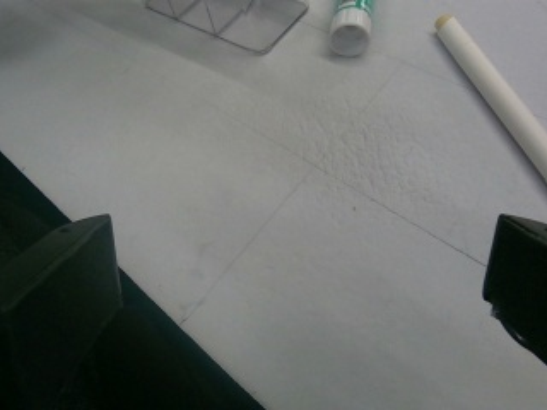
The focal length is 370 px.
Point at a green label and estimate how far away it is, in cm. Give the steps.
Pixel: (351, 21)
Edge pixels: (330, 26), (369, 29)
Apparent size = √((369 - 330)² + (29 - 26)²) = 39 px
True size ≈ 2.3 cm
Distance from the camera = focal length × true size / apparent size = 370 × 2.3 / 39 = 21.8 cm
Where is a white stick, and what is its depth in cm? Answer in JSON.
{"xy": [518, 120], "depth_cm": 18.9}
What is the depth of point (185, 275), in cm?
19.1
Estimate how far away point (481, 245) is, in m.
0.174
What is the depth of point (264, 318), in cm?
17.6
